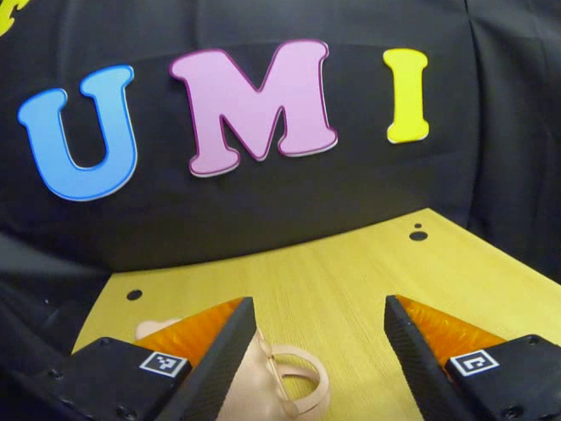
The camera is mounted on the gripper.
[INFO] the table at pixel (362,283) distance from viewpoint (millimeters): 607
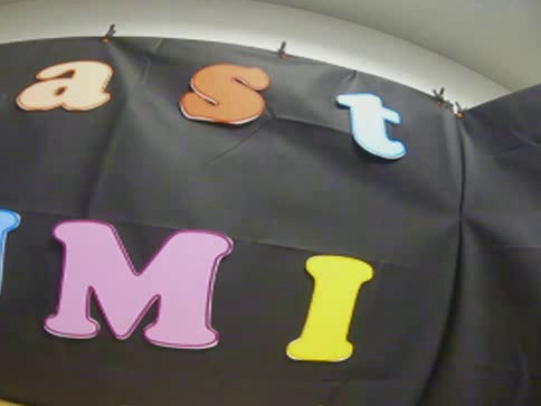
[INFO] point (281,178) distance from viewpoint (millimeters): 714
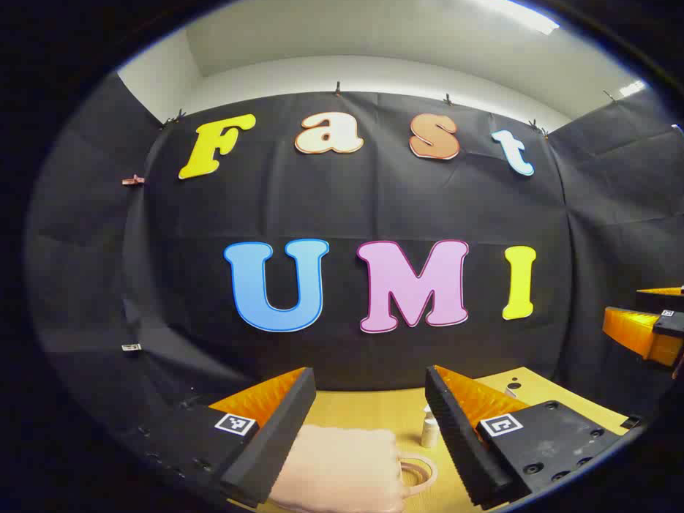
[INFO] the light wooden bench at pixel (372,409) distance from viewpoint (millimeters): 610
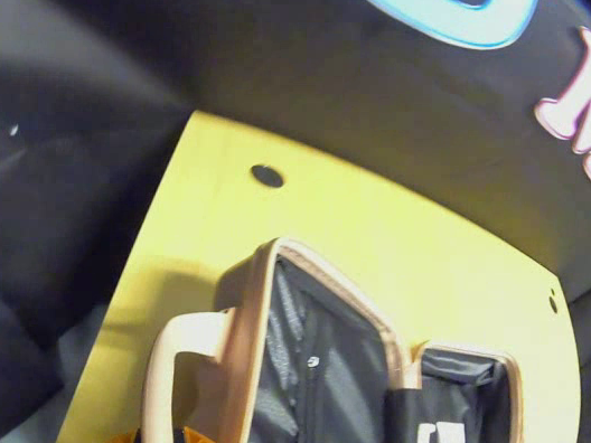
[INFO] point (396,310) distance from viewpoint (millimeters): 455
